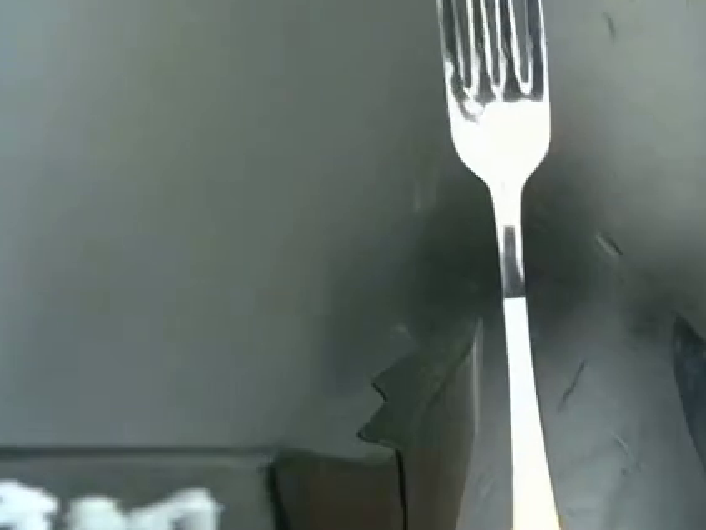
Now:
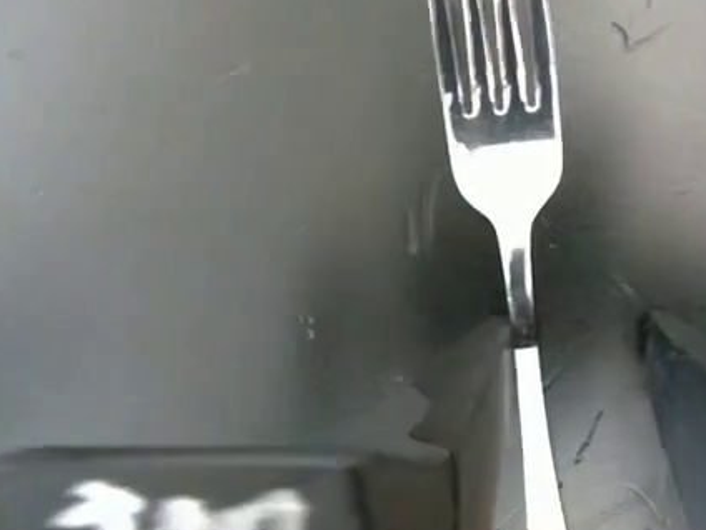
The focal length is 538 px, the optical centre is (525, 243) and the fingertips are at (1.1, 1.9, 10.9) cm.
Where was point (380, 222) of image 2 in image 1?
[385, 197]
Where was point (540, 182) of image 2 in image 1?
[531, 144]
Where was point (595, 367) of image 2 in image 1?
[579, 322]
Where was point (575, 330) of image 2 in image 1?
[561, 289]
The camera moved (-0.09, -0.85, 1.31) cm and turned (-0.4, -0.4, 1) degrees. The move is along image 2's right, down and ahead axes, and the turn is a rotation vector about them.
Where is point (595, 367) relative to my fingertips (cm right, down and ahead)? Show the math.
Same point in image 1: (579, 322)
Lens distortion: small
Without the rotation = (579, 322) rotated by (0.4, 0.4, -1) degrees = (584, 317)
Shift in y = 317 - 367 = -50 px
Pixels from centre = 317 - 243 = 74 px
Depth = (focal length * move down - pixels from centre * move ahead) / shift = (538 * (-0.85) - 74 * 1.31) / (-50) = (-457.3 - 96.94) / (-50) = -554.24 / (-50) = 11.1 cm
Right of the camera = (x - centre x) * depth / focal length = (595 - 525) * 11.1 / 538 = 1.4 cm
Down from the camera = (y - centre y) * depth / focal length = (367 - 243) * 11.1 / 538 = 2.6 cm
From the fingertips = (right, down, depth) - fingertips = (1.4, 2.6, 11.1) - (1.1, 1.9, 10.9) = (0.3, 0.7, 0.2) cm
Between the fingers? yes
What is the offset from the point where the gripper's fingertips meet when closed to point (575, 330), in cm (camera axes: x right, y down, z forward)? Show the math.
Same point in image 1: (561, 289)
Lens distortion: small
Without the rotation = (561, 289) rotated by (0.4, 0.4, -1) degrees = (566, 285)
Shift in y = 285 - 330 = -45 px
Pixels from centre = 285 - 243 = 42 px
Depth = (focal length * move down - pixels from centre * move ahead) / shift = (538 * (-0.85) - 42 * 1.31) / (-45) = (-457.3 - 55.02) / (-45) = -512.32 / (-45) = 11.4 cm
Right of the camera = (x - centre x) * depth / focal length = (575 - 525) * 11.4 / 538 = 1.1 cm
Down from the camera = (y - centre y) * depth / focal length = (330 - 243) * 11.4 / 538 = 1.8 cm
From the fingertips = (right, down, depth) - fingertips = (1.1, 1.8, 11.4) - (1.1, 1.9, 10.9) = (0.0, -0.1, 0.5) cm
Between the fingers? yes
